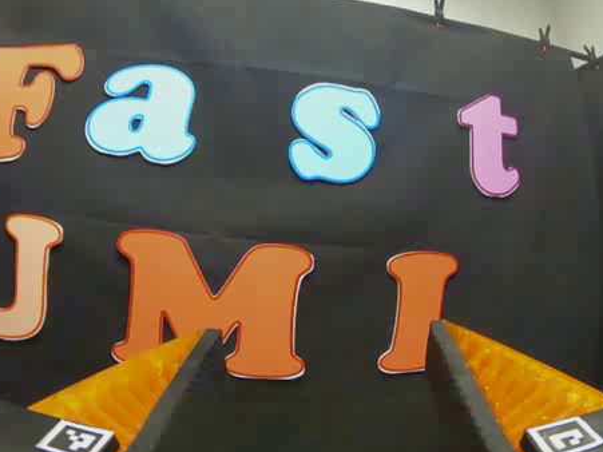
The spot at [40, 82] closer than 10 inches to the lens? No
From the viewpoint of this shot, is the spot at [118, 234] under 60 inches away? Yes
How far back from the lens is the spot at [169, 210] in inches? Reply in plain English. The spot at [169, 210] sits about 25.7 inches away.
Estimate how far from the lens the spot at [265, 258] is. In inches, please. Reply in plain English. Approximately 25.1 inches.
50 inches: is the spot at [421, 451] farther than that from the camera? No
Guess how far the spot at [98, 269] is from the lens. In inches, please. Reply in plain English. 25.1 inches from the camera.
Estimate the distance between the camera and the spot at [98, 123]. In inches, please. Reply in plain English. It's 25.4 inches away.
